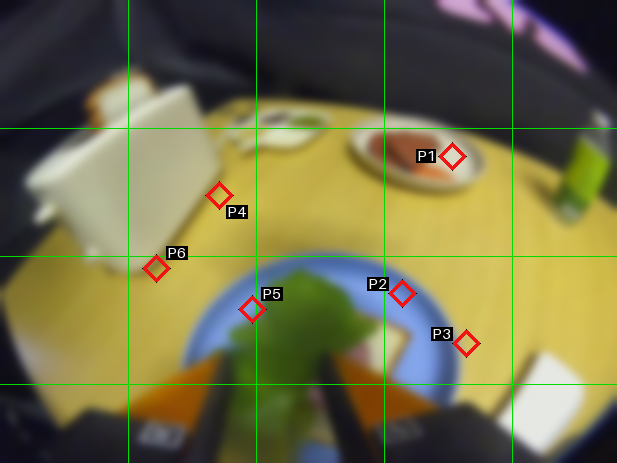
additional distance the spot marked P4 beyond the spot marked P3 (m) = 0.16
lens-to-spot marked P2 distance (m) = 0.21
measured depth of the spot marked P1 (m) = 0.38
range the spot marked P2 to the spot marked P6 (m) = 0.26
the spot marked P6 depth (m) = 0.27
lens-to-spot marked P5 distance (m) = 0.21
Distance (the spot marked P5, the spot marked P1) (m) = 0.39
